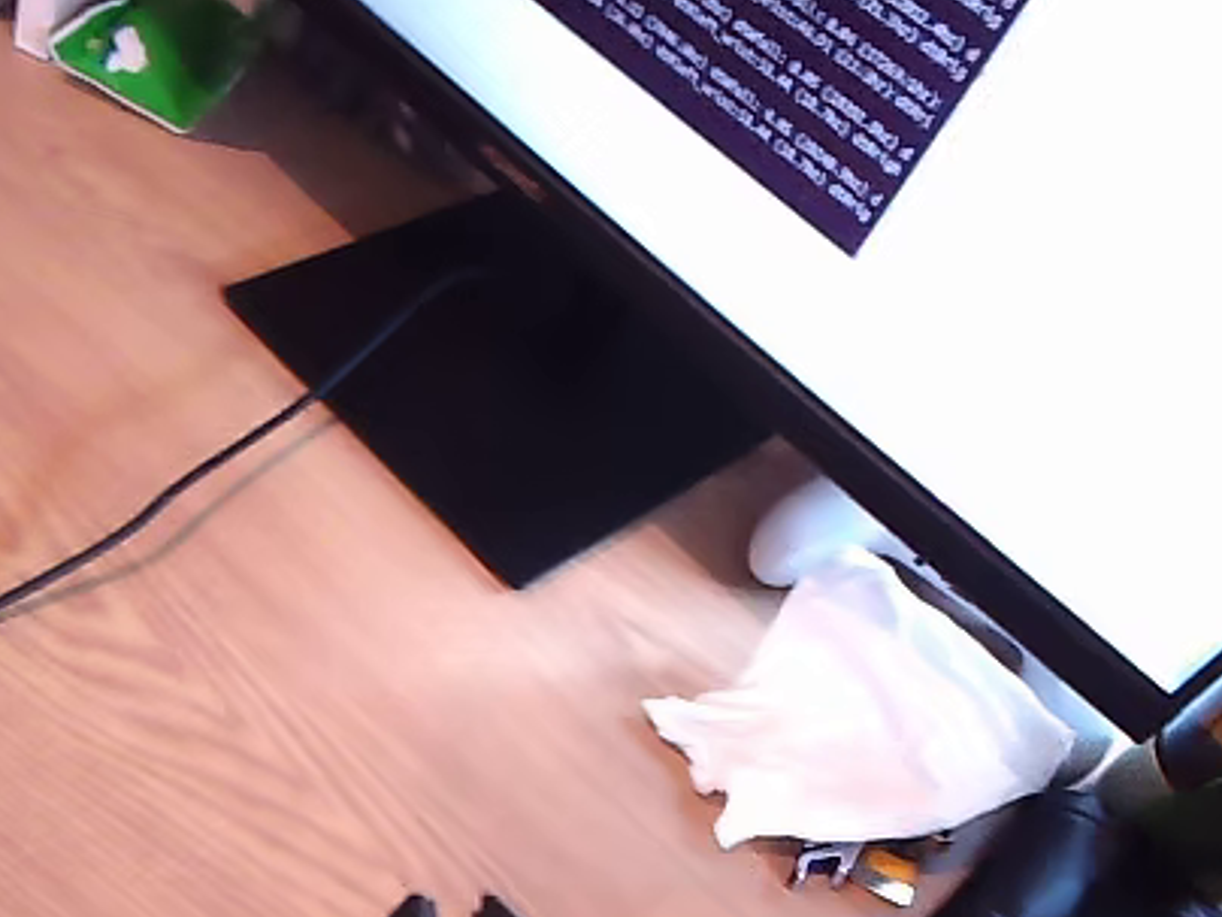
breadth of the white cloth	11.1cm
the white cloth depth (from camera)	48.0cm
